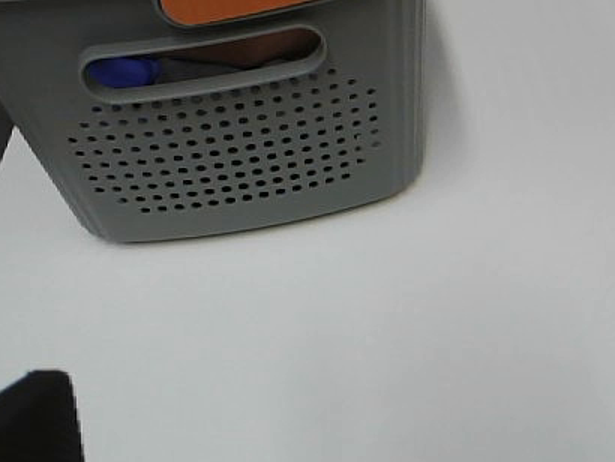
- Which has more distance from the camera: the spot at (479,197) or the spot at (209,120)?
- the spot at (479,197)
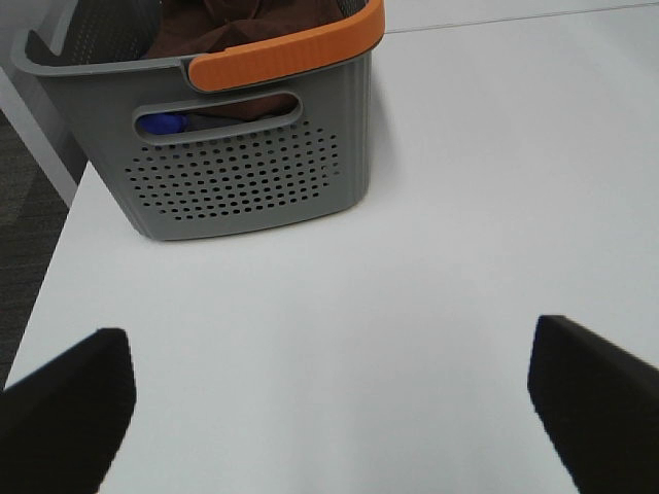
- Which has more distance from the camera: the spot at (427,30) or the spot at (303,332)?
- the spot at (427,30)
